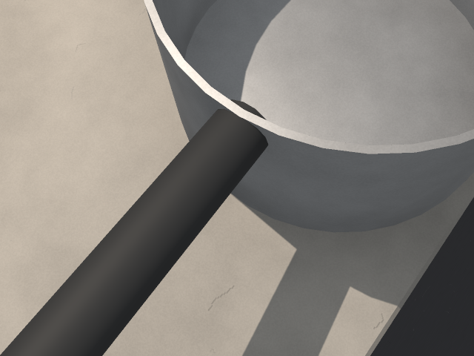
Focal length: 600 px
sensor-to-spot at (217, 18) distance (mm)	323
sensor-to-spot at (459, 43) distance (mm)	313
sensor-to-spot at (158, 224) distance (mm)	176
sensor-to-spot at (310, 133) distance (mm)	296
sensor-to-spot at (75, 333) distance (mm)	159
